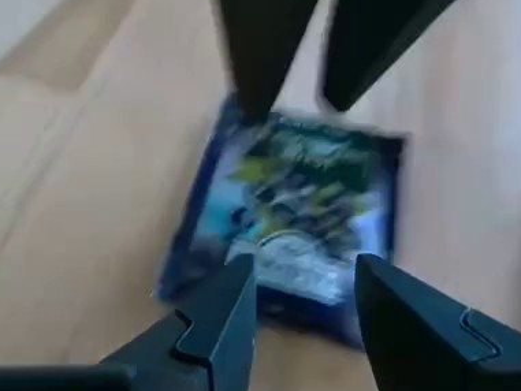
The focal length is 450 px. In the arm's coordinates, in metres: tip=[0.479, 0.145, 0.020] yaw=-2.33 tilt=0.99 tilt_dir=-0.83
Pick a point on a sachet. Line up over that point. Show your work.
Sachet: pixel (283, 215)
Spot straight below the gripper: (299, 302)
Offset right in the picture ~ -0.004 m
Offset up in the picture ~ 0.026 m
Picture right, in the arm's axes = (cos(yaw), sin(yaw)) = (cos(-2.33), sin(-2.33)) = (-0.688, -0.725)
Picture up, in the arm's axes = (-sin(yaw), cos(yaw)) = (0.725, -0.688)
Move = offset right * picture right + offset up * picture up = -0.004 * (-0.688, -0.725) + 0.026 * (0.725, -0.688) = (0.022, -0.015) m
Goal = tip + move = (0.479, 0.145) + (0.022, -0.015) = (0.501, 0.130) m
Distance to move = sqrt(0.022**2 + (-0.015)**2) = 0.027 m
Lined up already (within 0.02 m)? 0.027 >= 0.02, so no
